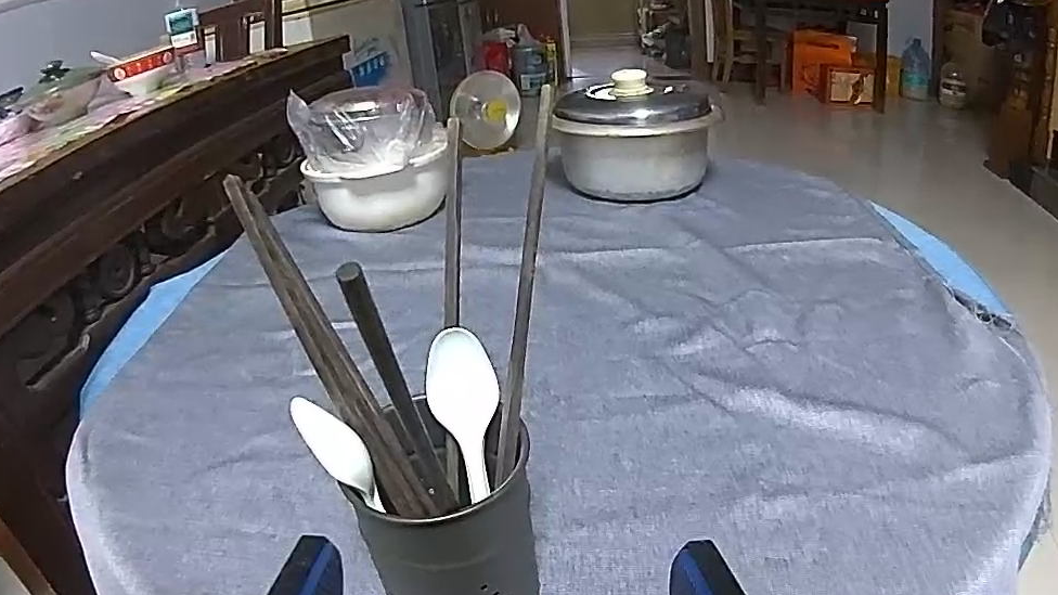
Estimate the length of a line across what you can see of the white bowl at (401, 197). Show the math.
Real size: about 15.6 cm
Edge pixels: (315, 200), (446, 180)
Size in pixels = sqrt((446 - 315)^2 + (200 - 180)^2) = 133 px
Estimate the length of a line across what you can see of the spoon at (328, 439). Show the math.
Real size: about 4.9 cm
Edge pixels: (291, 402), (376, 487)
Size in pixels = sqrt((376 - 291)^2 + (487 - 402)^2) = 120 px
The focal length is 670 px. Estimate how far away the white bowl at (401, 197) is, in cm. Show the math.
Distance from the camera = focal length * real size / size in pixels = 670 * 15.6 / 133 = 78.6 cm
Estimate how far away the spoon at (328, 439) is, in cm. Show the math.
Distance from the camera = focal length * real size / size in pixels = 670 * 4.9 / 120 = 27.4 cm
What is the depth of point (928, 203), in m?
2.221
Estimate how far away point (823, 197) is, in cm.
72.9
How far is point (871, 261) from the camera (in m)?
0.585
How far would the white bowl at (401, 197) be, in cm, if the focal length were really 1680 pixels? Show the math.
Distance from the camera = focal length * real size / size in pixels = 1680 * 15.6 / 133 = 197.1 cm
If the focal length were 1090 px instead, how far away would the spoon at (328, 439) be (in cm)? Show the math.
Distance from the camera = focal length * real size / size in pixels = 1090 * 4.9 / 120 = 44.5 cm
